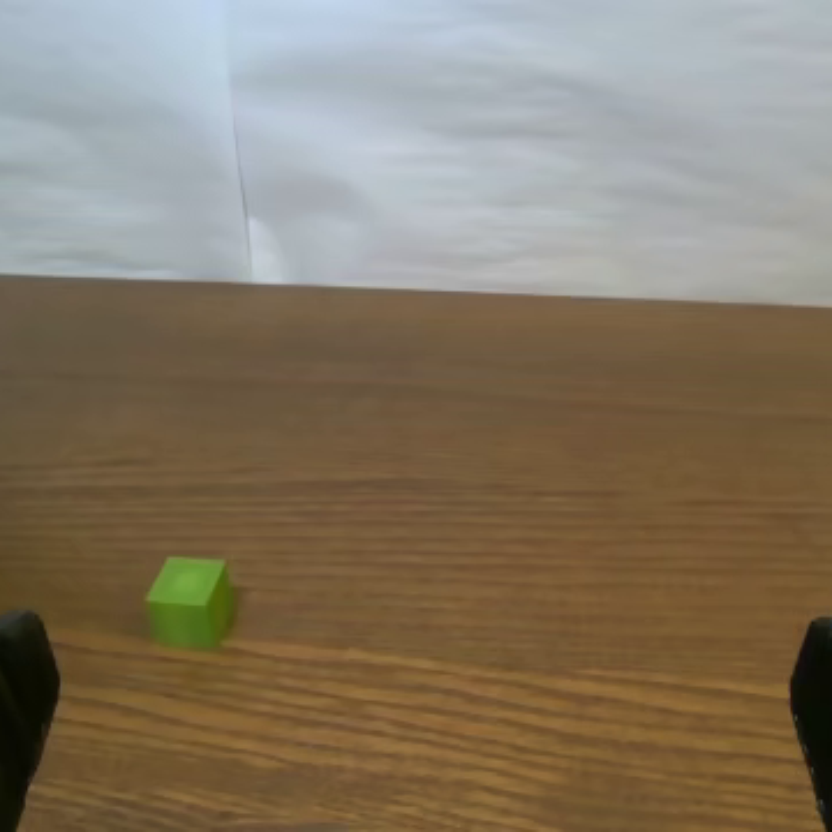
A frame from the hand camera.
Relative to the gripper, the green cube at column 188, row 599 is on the left.
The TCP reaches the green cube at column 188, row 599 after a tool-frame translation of 9.6 cm to the left, 13.3 cm down and 15.9 cm forward.
